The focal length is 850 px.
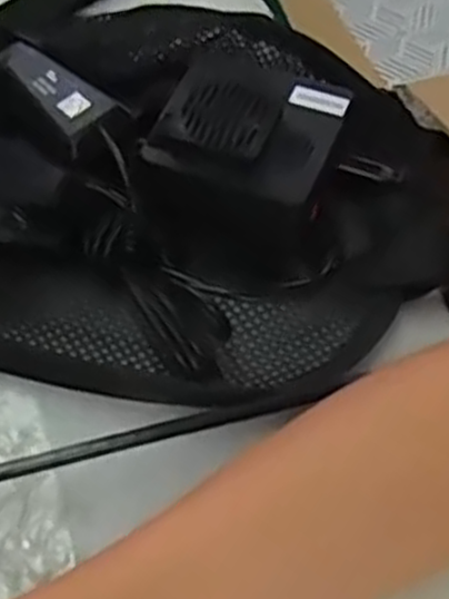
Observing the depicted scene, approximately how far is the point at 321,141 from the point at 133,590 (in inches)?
7.95

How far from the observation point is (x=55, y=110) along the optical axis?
1.130 feet

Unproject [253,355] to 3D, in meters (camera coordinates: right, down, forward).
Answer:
(0.012, 0.023, 0.355)

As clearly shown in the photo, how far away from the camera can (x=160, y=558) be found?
0.273m

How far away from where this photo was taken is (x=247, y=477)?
28.9 cm

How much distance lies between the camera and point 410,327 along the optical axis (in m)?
0.372

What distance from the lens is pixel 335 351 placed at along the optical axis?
35.5 cm

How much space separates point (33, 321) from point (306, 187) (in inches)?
4.90

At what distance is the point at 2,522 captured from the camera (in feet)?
1.057

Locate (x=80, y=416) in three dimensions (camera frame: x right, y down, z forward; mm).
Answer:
(-59, 48, 345)

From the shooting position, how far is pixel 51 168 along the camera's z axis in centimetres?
32.5

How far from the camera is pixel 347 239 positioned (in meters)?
0.380

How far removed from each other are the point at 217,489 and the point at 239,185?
5.20 inches

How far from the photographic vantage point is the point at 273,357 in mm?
355

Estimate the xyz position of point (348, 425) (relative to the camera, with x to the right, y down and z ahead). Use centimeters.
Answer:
(4.3, 4.4, 29.6)

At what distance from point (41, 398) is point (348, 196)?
0.161m
